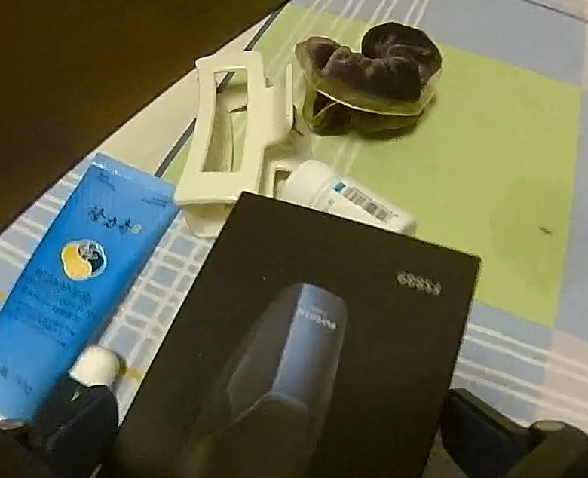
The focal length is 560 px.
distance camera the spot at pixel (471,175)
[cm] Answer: Roughly 23.8 cm from the viewpoint.
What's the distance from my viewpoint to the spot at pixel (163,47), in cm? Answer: I'd estimate 24.7 cm.
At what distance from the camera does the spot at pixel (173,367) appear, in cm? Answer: It's roughly 13.9 cm from the lens.
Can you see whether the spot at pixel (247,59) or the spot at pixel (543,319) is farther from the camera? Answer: the spot at pixel (247,59)
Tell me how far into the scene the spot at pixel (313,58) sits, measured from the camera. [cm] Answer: It's about 22.8 cm away.
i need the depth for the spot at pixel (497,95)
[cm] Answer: Depth: 26.6 cm.
